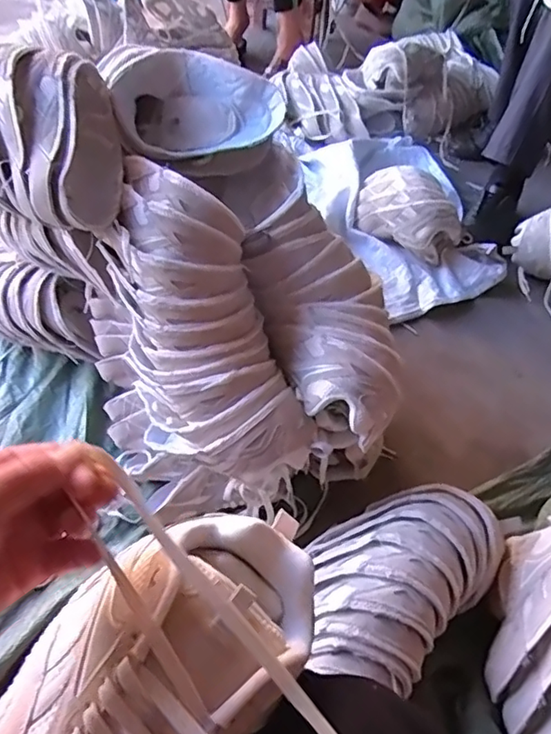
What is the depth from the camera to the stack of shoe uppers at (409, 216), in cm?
121.1
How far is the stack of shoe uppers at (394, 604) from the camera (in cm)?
63.8
